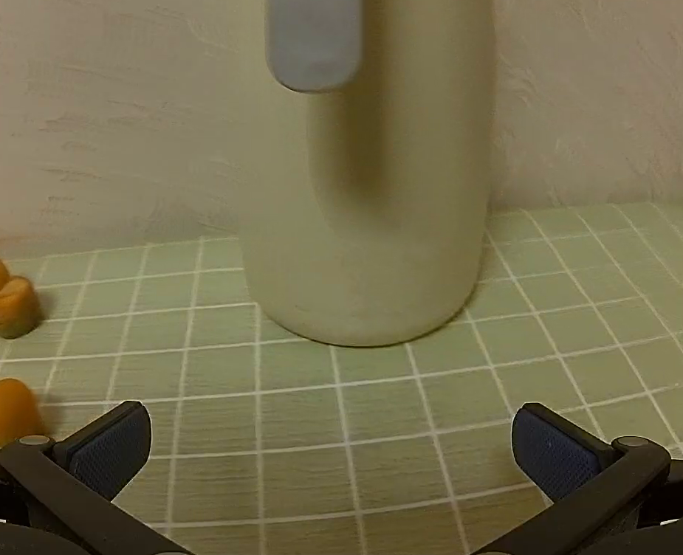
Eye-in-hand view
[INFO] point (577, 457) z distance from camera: 0.099m.
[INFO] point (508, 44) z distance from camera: 0.331m.
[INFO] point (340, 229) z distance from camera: 0.228m.
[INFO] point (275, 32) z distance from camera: 0.146m.
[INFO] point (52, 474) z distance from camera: 0.076m.
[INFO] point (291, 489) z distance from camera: 0.210m.
